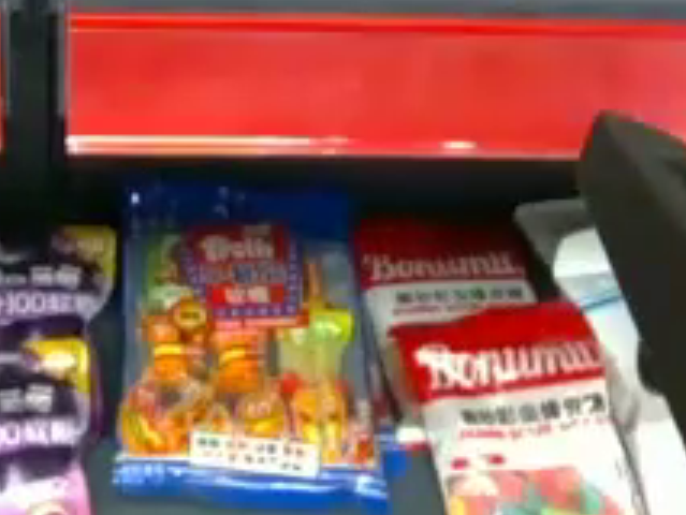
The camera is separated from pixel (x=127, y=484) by 61.5 cm.
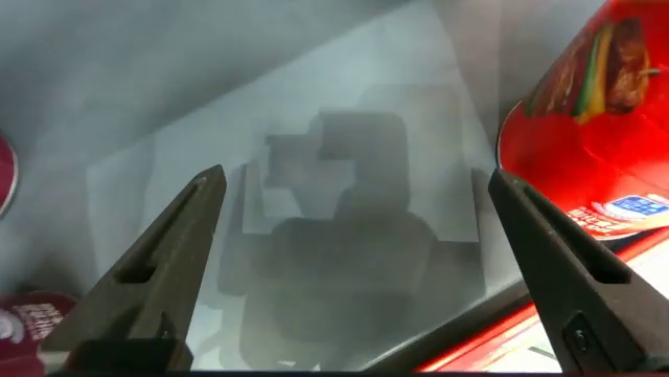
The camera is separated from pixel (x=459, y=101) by 16.0 cm.
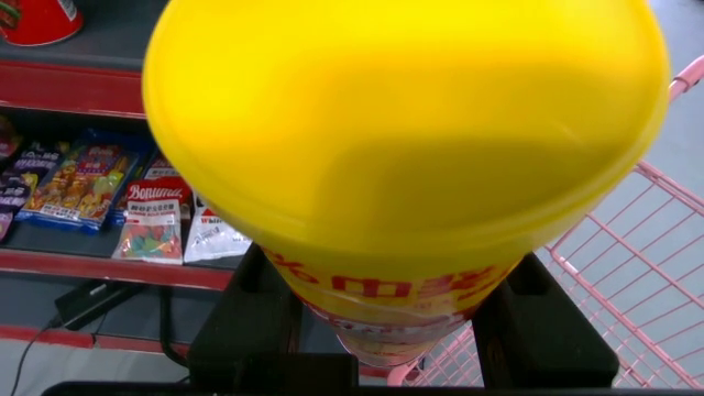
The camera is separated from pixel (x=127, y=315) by 100.7 cm.
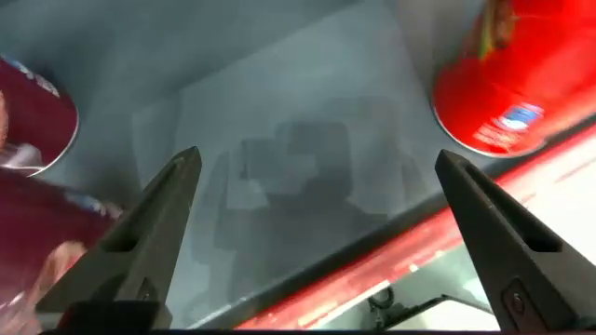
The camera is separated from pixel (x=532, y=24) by 10.6 cm.
